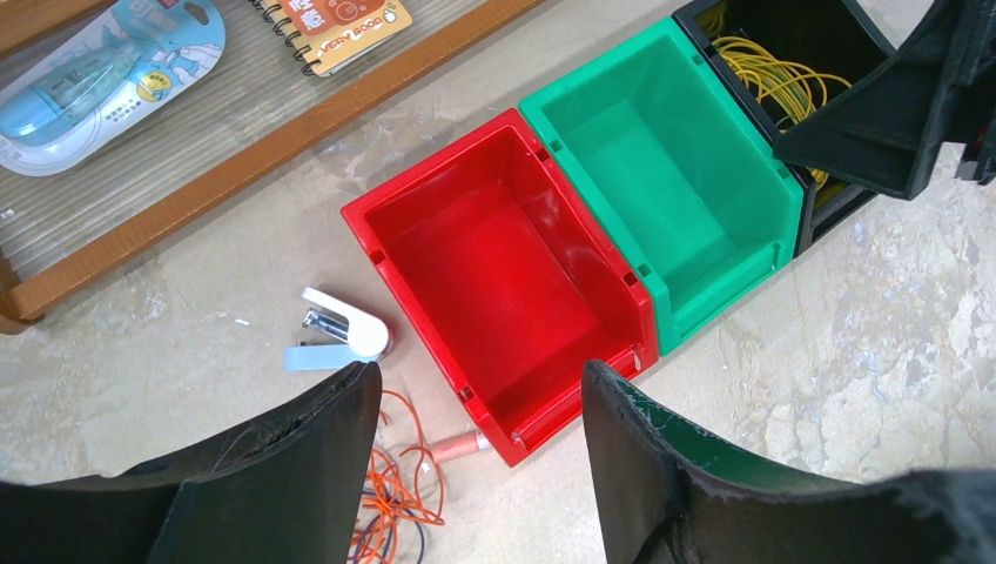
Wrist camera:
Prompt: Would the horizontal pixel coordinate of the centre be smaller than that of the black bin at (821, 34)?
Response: yes

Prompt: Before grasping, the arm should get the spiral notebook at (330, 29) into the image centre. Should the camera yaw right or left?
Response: left

